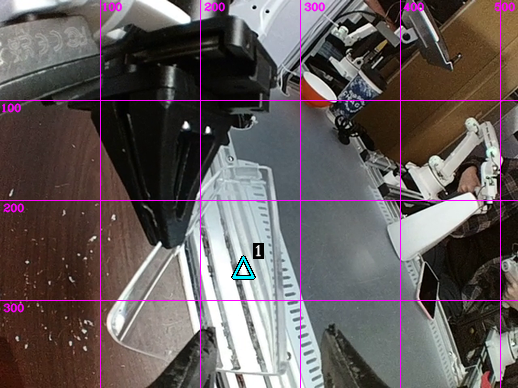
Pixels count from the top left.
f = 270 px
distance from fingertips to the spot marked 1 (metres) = 0.218
